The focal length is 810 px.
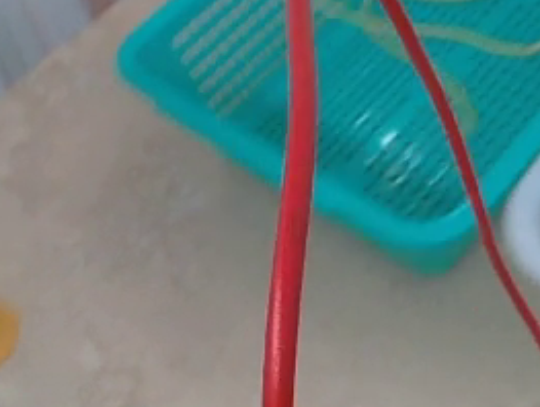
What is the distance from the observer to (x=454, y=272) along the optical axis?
0.486 metres

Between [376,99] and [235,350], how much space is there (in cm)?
20.7

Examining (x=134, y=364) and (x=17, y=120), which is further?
(x=17, y=120)

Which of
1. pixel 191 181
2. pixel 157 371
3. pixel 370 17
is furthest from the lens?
pixel 370 17

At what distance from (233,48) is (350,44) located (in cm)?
9.9

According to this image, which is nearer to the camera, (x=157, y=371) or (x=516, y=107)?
(x=157, y=371)

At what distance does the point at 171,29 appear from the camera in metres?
0.526

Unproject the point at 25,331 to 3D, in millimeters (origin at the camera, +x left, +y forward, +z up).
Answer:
(159, 533, -83)

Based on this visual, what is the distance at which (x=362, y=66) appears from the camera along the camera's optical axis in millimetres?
597

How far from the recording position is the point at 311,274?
50.8 centimetres

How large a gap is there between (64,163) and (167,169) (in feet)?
0.283

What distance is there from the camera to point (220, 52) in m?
0.561

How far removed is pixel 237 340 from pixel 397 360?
0.097 m

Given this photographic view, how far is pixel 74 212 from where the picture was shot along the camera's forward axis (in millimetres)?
585

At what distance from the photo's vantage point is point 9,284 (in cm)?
55.9

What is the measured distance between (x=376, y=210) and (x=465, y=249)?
0.394 ft

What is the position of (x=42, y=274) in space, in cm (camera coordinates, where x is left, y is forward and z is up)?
(15.6, 55.8, -4.8)

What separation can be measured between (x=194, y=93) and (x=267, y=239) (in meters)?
0.114

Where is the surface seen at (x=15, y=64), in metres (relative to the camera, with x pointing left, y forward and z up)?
(0.240, 0.759, 0.131)

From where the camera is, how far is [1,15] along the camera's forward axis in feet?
2.380

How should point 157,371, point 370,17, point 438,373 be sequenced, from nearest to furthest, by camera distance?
point 438,373 < point 157,371 < point 370,17

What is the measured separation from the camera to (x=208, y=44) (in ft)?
1.810

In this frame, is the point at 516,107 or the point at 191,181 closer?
the point at 516,107
